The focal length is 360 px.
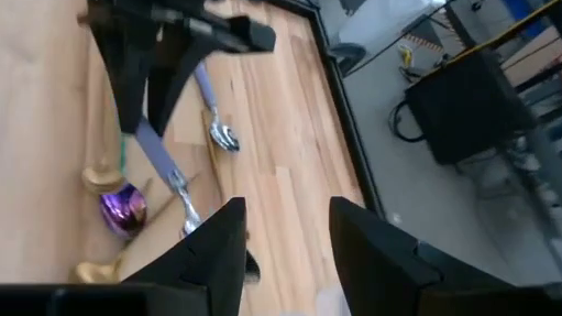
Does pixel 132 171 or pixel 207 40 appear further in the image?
pixel 132 171

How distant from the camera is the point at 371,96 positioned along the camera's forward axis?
93.73 inches

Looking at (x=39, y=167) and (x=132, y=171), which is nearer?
(x=39, y=167)

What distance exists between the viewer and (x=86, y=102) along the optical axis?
1.174ft

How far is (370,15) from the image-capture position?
88.84 inches

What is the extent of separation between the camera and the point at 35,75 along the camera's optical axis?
0.338 metres

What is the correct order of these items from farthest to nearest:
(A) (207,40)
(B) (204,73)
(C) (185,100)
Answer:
(B) (204,73), (C) (185,100), (A) (207,40)

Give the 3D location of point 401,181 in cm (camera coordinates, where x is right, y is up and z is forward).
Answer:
(70.7, -13.5, 214.7)

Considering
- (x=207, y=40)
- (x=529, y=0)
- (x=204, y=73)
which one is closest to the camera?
(x=207, y=40)

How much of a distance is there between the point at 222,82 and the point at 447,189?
2258 mm

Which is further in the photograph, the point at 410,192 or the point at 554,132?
the point at 554,132

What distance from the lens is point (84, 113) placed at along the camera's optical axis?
0.351m

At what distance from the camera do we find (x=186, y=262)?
0.065m

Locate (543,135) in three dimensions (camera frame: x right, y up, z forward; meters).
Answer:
(1.681, 0.143, 2.373)

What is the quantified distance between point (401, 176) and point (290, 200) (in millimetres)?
1843

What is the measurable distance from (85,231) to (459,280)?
1.052 ft

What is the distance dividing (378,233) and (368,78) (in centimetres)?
251.7

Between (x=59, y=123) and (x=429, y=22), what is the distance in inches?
154.88

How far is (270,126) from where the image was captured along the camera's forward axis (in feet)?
1.651

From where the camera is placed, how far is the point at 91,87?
368mm

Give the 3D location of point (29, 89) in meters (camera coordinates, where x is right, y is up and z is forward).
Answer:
(-0.244, 0.066, 0.328)

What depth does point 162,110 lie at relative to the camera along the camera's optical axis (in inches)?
9.03

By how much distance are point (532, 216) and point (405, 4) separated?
186.9cm
